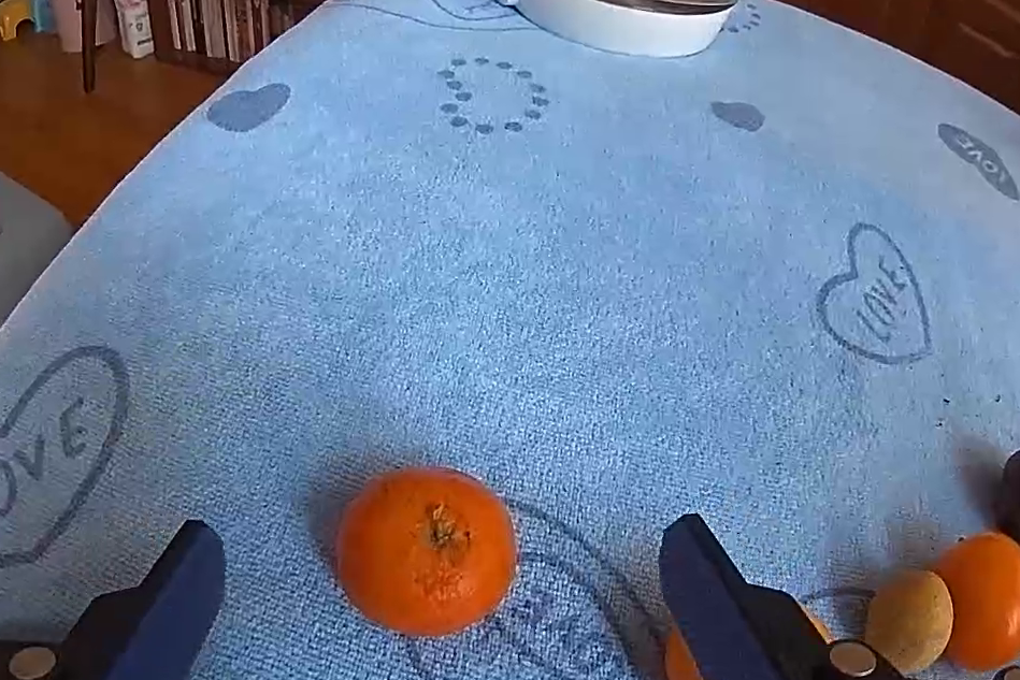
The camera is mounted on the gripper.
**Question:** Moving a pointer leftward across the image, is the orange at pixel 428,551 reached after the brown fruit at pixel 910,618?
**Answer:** yes

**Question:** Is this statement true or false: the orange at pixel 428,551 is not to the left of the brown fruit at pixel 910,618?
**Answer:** false

